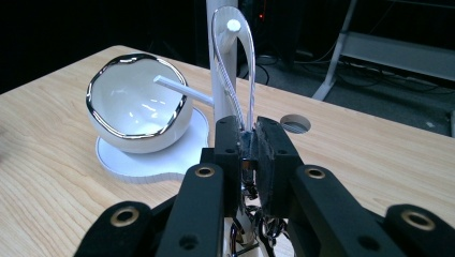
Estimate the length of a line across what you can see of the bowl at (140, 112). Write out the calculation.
Real size ≈ 12.6 cm
Edges: (126, 54), (150, 151)
Size in the image = √((150 − 126)² + (151 − 54)²) = 100 px
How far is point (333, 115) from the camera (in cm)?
40.2
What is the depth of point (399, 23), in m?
1.407
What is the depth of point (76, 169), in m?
0.324
